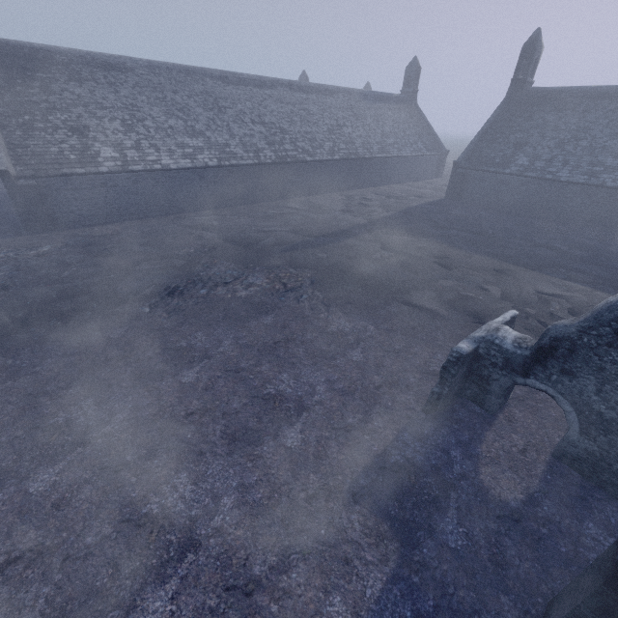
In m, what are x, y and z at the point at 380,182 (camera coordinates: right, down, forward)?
(8.08, -14.16, 34.72)

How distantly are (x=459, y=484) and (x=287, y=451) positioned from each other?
344 cm

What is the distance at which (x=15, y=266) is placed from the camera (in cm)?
1341

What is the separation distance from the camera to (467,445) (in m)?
6.76

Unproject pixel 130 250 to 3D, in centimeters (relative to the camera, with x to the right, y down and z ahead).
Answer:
(-889, -292, 1542)

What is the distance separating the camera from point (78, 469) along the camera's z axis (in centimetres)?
596

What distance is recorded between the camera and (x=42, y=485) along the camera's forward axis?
18.7ft

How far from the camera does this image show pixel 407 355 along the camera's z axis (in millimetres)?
9289

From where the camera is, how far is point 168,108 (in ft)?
70.8

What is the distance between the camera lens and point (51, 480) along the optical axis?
577 centimetres

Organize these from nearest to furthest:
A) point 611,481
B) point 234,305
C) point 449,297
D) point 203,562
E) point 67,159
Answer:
point 203,562 < point 611,481 < point 234,305 < point 449,297 < point 67,159

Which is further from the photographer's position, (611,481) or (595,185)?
(595,185)

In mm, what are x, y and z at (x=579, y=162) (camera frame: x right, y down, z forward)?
(19969, -10785, 22781)

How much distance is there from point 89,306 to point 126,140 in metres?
13.8

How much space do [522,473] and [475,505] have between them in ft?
4.64

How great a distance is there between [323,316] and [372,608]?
7.71m

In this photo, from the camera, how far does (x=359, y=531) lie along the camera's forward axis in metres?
5.25

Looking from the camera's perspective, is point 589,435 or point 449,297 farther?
point 449,297

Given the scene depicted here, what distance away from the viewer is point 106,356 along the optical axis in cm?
871

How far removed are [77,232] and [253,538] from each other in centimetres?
1905

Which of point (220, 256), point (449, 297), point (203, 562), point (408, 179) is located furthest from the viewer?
point (408, 179)

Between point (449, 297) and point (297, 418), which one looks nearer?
point (297, 418)

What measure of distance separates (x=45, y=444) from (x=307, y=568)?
5.76m
